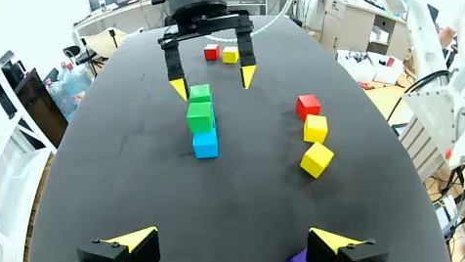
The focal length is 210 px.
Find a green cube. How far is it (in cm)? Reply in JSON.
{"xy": [199, 114], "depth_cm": 25.7}
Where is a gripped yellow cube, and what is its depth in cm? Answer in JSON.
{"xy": [230, 53], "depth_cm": 42.9}
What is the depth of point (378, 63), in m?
1.620
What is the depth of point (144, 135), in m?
0.326
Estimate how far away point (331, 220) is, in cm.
22.5
